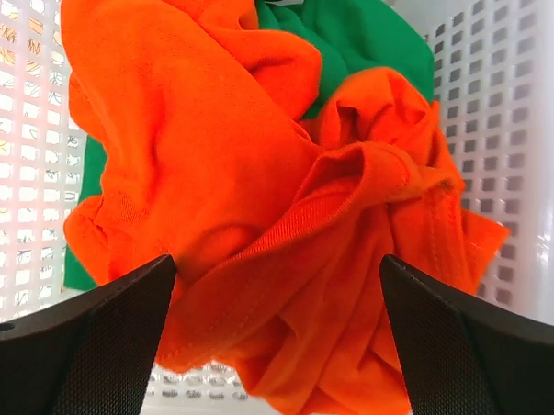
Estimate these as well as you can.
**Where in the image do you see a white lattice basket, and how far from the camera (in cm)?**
(500, 129), 17.3 centimeters

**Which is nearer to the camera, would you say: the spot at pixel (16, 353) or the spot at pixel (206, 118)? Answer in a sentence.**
It's the spot at pixel (16, 353).

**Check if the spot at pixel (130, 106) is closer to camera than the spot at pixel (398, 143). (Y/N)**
Y

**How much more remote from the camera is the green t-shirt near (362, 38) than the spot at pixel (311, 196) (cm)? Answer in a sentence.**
The gap is 5.9 centimeters.

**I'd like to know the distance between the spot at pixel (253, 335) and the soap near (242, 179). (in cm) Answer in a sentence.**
I can't see the soap here.

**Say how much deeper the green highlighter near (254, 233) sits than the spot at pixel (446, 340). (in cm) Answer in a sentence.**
I don't see the green highlighter anywhere in the frame.

